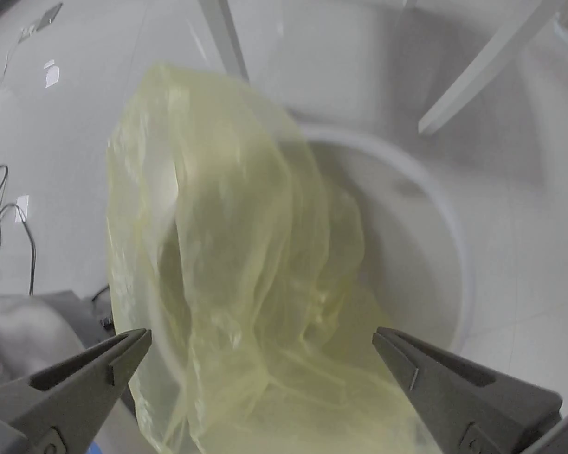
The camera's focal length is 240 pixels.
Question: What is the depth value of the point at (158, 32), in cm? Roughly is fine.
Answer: 45

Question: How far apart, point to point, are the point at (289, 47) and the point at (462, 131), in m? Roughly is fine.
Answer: 0.39

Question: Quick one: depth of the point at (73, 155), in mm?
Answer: 426

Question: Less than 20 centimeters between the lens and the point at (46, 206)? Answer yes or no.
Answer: No.

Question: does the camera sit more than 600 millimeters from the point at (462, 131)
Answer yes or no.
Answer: No.

